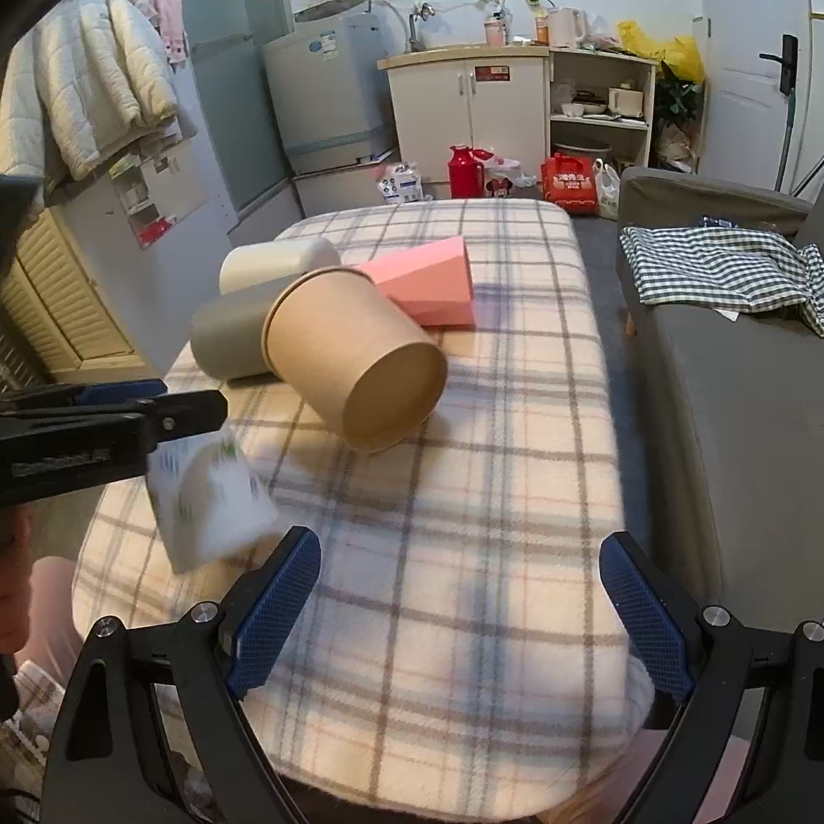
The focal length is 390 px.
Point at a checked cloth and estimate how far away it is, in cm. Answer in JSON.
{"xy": [456, 670], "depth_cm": 15.5}
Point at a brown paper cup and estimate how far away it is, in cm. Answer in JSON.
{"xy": [357, 359], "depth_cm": 18.0}
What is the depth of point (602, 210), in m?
1.46
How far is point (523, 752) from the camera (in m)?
0.13
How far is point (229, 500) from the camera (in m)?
0.16
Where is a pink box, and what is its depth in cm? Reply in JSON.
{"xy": [428, 279], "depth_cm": 25.6}
